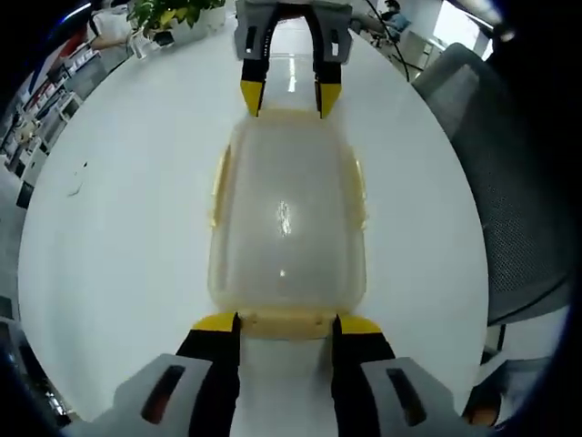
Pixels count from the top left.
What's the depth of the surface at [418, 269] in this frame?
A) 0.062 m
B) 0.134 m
B
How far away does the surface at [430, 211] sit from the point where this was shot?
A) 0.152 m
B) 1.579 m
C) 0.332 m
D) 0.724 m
A
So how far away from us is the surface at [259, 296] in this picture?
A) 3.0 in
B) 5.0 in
B
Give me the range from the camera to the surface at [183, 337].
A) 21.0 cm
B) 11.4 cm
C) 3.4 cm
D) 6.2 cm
B
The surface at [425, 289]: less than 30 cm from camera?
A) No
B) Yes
B
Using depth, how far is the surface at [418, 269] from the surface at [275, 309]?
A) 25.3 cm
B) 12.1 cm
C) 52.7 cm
B
